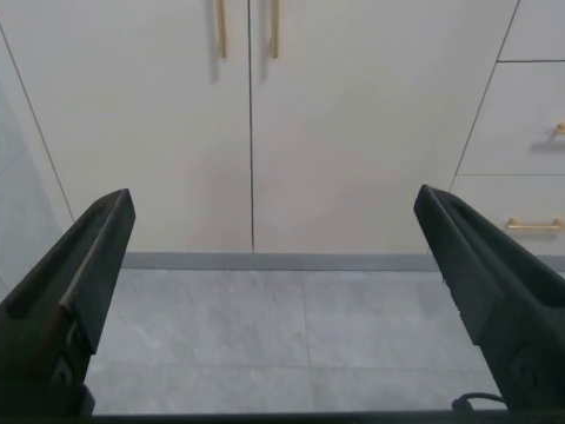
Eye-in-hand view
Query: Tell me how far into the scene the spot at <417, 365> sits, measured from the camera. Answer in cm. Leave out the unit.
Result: 83.9
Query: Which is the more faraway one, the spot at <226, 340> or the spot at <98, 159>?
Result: spot at <226, 340>
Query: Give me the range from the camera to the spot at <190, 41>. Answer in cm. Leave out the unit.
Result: 60.9
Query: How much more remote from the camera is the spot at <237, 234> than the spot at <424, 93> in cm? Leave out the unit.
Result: 18.3
